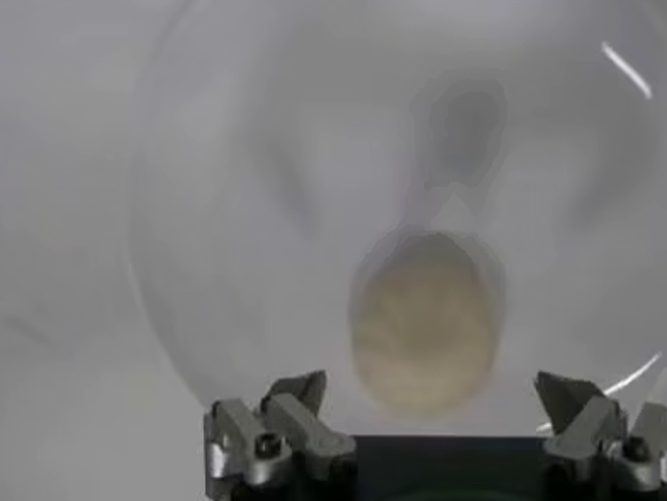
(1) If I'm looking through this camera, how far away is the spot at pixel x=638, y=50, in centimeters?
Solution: 27.5 centimeters.
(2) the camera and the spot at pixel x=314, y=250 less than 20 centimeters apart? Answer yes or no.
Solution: No.
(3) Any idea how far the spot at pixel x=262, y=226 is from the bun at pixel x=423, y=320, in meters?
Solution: 0.103 meters.
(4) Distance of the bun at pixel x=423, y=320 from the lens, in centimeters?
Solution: 30.9 centimeters.
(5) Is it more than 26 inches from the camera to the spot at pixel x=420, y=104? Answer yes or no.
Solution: No.
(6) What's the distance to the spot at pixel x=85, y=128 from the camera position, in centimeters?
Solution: 32.0 centimeters.
